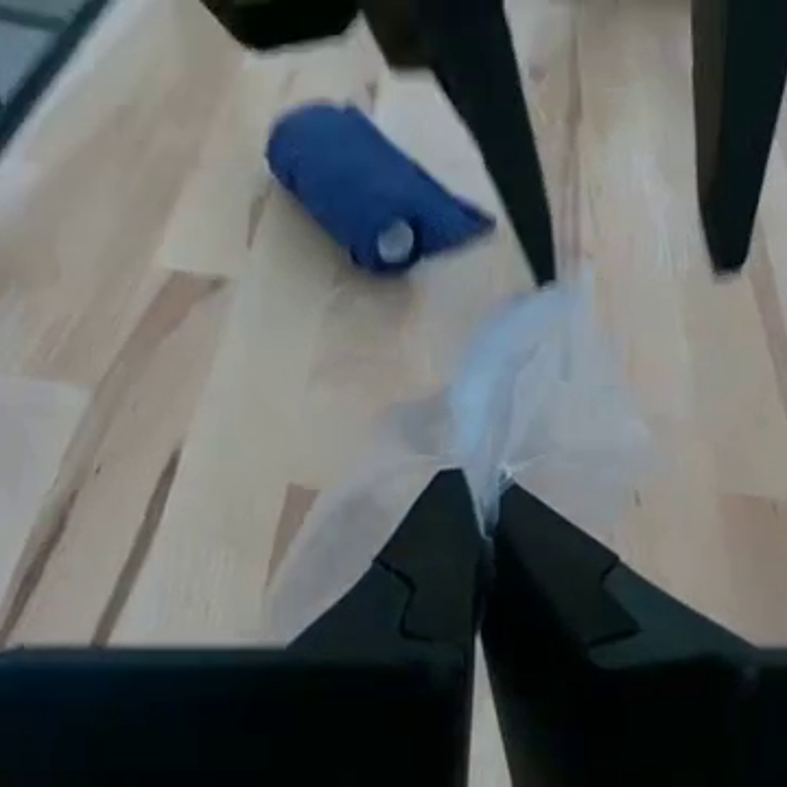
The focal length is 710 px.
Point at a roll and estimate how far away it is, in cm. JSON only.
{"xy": [363, 191], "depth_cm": 32.4}
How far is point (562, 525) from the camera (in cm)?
8.4
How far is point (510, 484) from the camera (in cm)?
9.7
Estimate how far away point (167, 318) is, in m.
0.319
